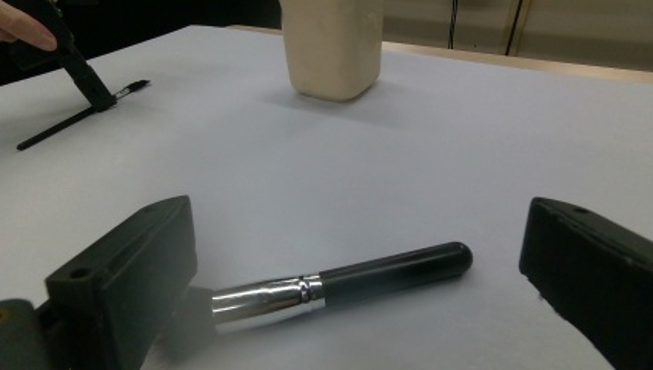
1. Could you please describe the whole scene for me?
A brush with a black handle and a shiny silver metal collar lies on a white surface between two dark gripper jaws. Behind it stands a cream-coloured container-like object, only partly in view. At the upper left, part of a hand is visible beside a dark tool that is over a thin, dark brush.
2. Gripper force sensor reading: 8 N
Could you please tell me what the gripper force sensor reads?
The gripper force sensor reads 8 N.
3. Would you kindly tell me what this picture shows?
The picture shows a black-handled brush lying on a white surface between dark gripper jaws, with a thinner brush and a cream-coloured object further back.
4. Give me the depth of the brush handle at pixel (370, 278). I need it in centimetres.
That's 16.3 centimeters.
